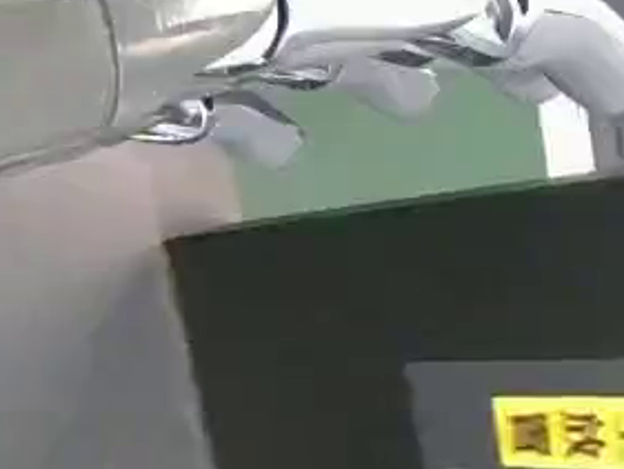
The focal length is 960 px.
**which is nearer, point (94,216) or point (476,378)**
point (476,378)

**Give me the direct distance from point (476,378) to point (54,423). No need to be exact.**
about 13 cm

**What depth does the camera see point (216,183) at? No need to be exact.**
about 36 cm

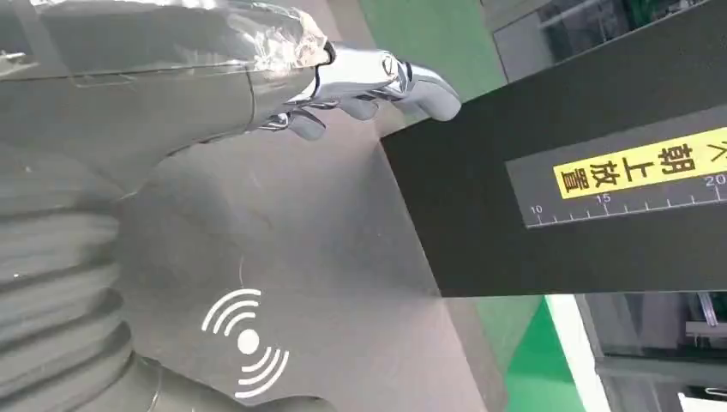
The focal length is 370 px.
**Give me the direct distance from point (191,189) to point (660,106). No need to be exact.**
about 24 cm

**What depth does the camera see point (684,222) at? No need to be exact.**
about 19 cm

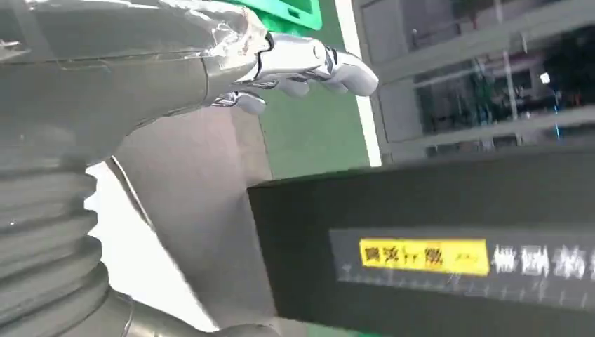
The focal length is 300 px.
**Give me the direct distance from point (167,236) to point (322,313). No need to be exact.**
about 16 cm

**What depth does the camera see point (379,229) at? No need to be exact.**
about 24 cm

